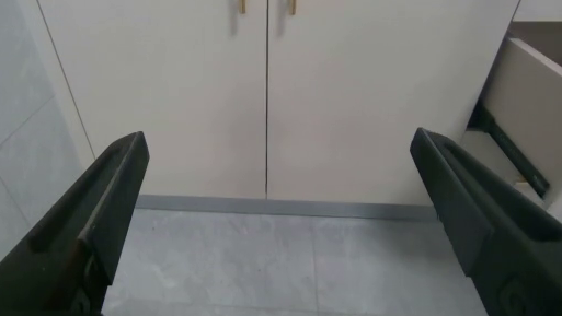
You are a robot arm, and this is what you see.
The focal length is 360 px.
The double cupboard doors @ x=266, y=66 is how far from the camera (cm)? Digits only.
Answer: 67.8
Which would the camera see as farther away: pixel x=209, y=108 or pixel x=210, y=199?
Answer: pixel x=210, y=199
Distance from camera to pixel x=388, y=201: does it exceed 40 cm? Return a boolean.
Answer: true
